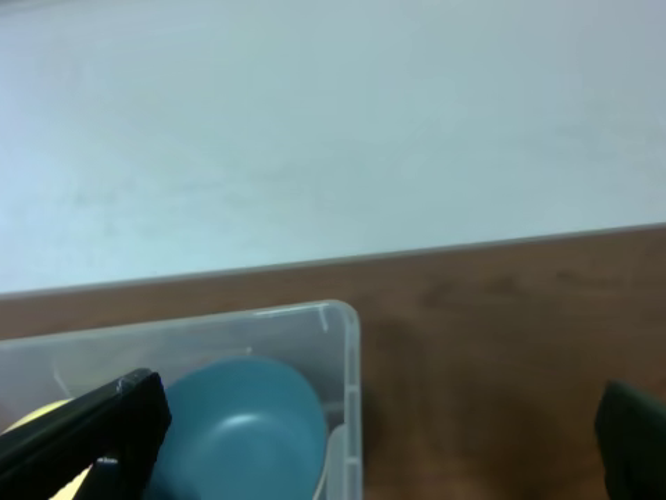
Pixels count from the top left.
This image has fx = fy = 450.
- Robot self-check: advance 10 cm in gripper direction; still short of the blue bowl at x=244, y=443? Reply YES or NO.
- YES
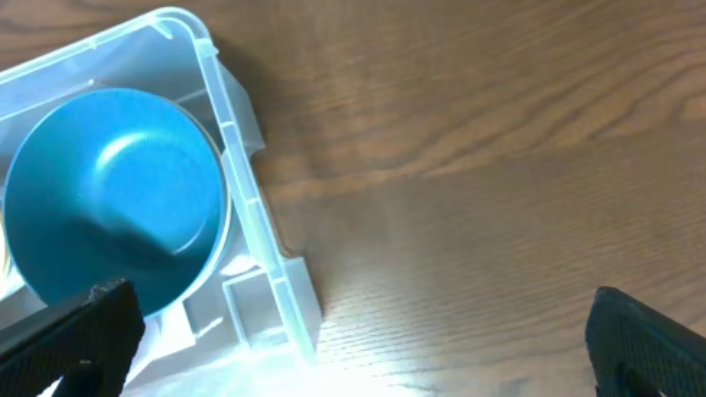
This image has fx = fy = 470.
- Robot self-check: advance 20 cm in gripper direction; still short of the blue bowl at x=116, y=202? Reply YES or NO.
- YES
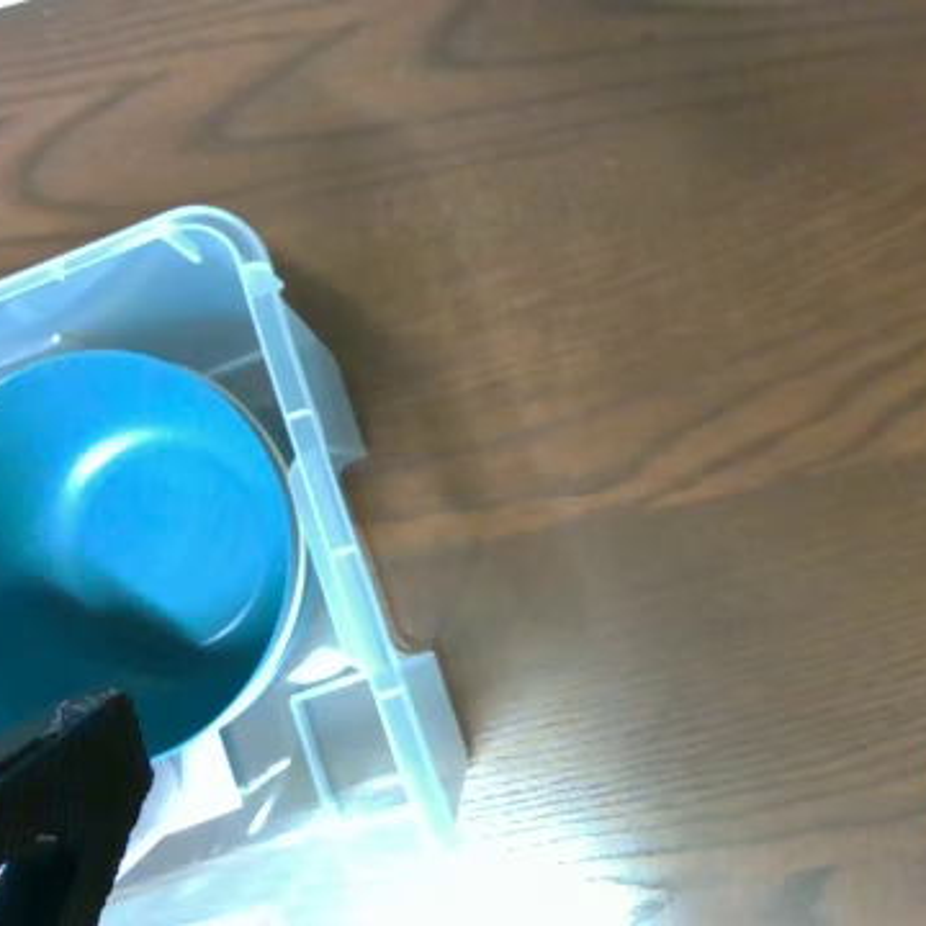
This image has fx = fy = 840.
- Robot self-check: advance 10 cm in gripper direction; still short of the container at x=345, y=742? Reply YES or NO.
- YES
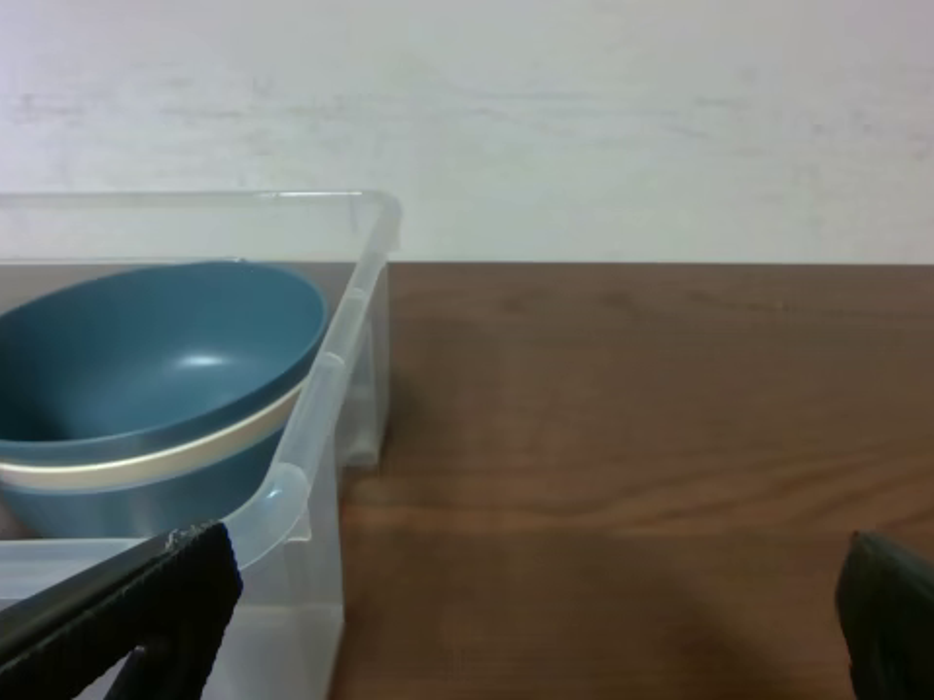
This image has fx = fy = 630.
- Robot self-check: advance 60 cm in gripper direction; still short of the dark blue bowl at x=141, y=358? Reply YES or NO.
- NO
